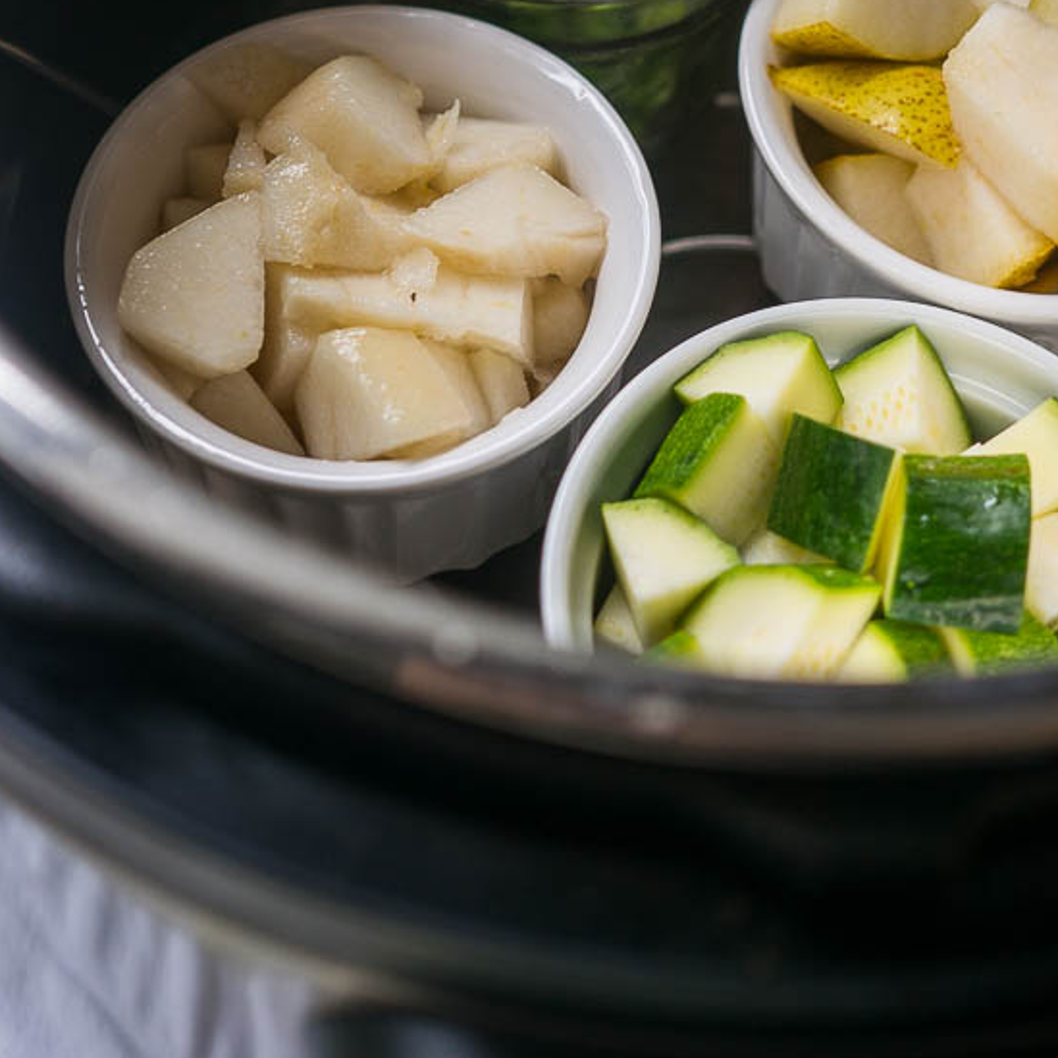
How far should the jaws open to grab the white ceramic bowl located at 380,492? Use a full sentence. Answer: The width across the white ceramic bowl located at 380,492 works out to 8.7 cm.
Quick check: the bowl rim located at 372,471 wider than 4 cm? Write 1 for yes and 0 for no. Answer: 1
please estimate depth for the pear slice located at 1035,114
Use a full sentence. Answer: The distance between the lens and the pear slice located at 1035,114 is 42.5 cm.
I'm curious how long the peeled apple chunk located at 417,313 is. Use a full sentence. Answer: Measured along its longest side, the peeled apple chunk located at 417,313 is about 3.8 cm.
